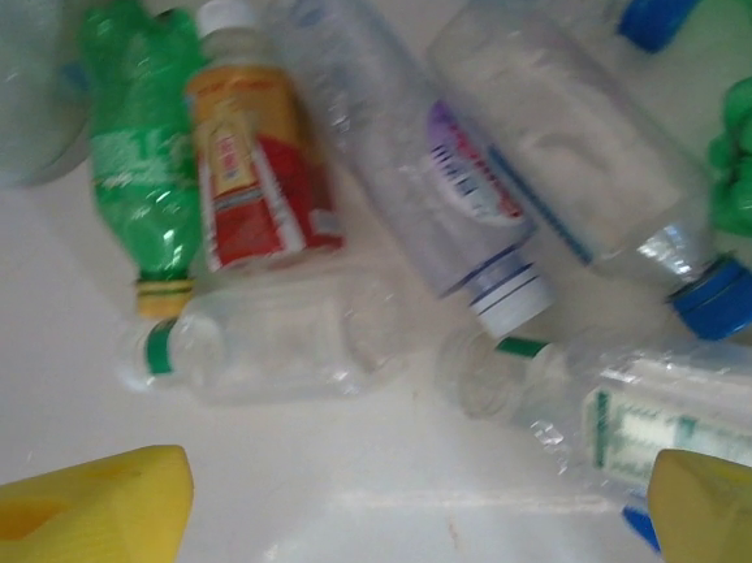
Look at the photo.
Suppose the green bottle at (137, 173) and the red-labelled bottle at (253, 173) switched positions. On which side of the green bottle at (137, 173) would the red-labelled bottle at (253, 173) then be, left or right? left
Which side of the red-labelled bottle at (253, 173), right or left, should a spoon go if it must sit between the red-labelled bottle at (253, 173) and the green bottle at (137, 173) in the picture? left
